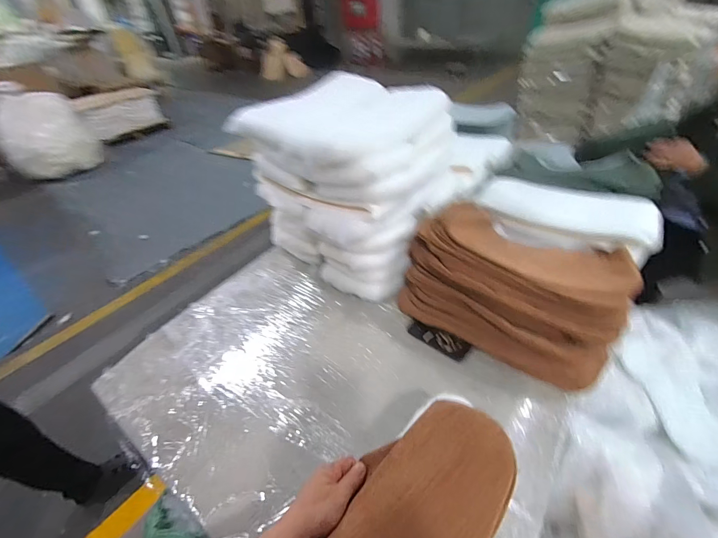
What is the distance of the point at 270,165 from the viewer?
94.7 cm

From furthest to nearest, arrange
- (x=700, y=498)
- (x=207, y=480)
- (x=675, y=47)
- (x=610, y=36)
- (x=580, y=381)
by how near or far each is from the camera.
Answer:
(x=610, y=36), (x=675, y=47), (x=700, y=498), (x=580, y=381), (x=207, y=480)

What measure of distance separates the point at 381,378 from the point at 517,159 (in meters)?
1.00

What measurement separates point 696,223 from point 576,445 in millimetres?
1029

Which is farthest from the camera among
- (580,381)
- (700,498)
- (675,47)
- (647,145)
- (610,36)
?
(610,36)

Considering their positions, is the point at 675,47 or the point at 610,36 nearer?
the point at 675,47

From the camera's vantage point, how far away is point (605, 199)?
987mm

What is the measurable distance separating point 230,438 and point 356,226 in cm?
55.5

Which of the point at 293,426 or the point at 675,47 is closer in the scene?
the point at 293,426

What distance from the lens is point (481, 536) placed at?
0.32m

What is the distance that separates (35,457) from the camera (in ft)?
3.78

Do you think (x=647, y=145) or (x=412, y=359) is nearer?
(x=412, y=359)

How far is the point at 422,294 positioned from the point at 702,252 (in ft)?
4.06

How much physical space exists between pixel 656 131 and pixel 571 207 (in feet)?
1.67

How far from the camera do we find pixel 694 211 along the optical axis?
1.30 m

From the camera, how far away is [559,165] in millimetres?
1436

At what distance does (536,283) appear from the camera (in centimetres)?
76.1

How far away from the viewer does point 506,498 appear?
33.2cm

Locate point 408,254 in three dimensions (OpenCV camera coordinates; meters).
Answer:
(0.143, -0.042, 0.970)

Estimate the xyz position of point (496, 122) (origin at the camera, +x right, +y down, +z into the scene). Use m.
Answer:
(0.584, -0.624, 1.436)

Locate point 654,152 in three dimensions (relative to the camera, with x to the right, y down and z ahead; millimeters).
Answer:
(1059, -418, 1208)

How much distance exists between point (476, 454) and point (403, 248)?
2.112 feet

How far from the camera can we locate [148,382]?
830 millimetres
